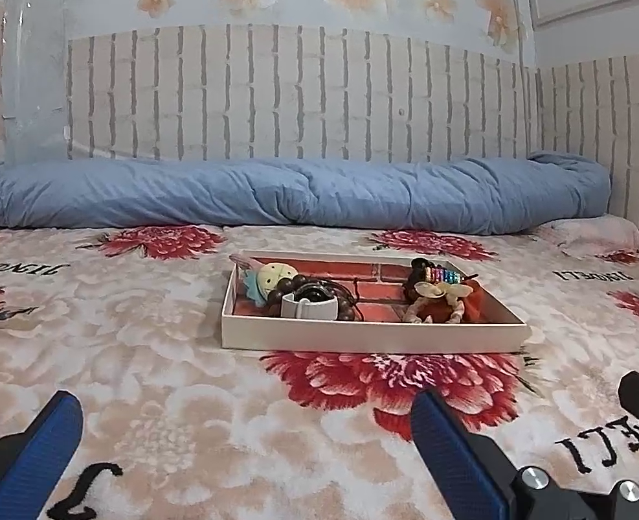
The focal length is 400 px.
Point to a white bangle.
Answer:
[310, 307]

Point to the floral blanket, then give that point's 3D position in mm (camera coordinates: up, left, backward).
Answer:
(48, 335), at (-76, 273, -336)

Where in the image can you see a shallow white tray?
(373, 335)

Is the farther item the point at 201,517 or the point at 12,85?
the point at 12,85

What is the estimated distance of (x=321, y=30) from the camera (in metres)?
1.23

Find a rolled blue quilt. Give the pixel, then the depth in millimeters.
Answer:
(275,196), 922 millimeters

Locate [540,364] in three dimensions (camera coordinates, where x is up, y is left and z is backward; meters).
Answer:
(-0.107, -0.246, -0.378)

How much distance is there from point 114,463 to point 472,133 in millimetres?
1547

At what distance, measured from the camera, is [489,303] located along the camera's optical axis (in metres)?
0.48

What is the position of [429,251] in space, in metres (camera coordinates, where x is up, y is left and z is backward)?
(0.019, -0.222, -0.785)

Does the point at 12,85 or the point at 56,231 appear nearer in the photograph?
the point at 56,231

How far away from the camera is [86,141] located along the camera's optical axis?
117.7 centimetres

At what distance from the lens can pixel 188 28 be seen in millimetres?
1147

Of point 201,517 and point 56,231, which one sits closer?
point 201,517

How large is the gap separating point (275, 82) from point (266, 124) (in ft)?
0.50

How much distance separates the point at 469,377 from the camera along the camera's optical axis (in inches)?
14.13

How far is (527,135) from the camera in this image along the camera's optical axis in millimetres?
1464

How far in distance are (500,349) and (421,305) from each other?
10.7 cm

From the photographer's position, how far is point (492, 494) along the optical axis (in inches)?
2.67

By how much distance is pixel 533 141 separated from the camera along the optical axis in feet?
4.84

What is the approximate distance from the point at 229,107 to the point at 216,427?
1.20 meters
